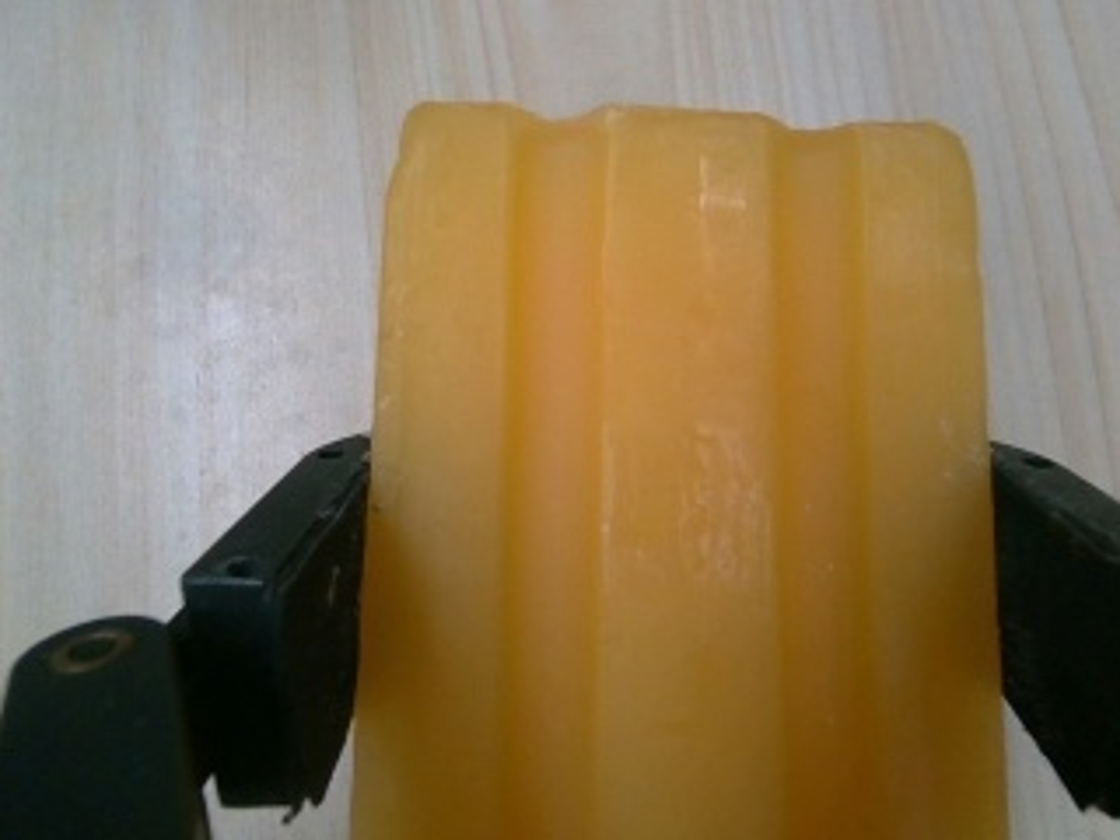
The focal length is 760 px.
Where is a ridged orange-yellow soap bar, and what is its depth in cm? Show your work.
Pixel: (680, 617)
Edge pixels: (376, 472), (985, 472)
Apparent size = 985 − 376 = 609 px
Physical size ≈ 6.7 cm
Depth = focal length × physical size / apparent size = 760 × 6.7 / 609 = 8.4 cm
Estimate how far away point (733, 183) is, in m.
0.09
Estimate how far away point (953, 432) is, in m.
0.08
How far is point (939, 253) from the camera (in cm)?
8.6
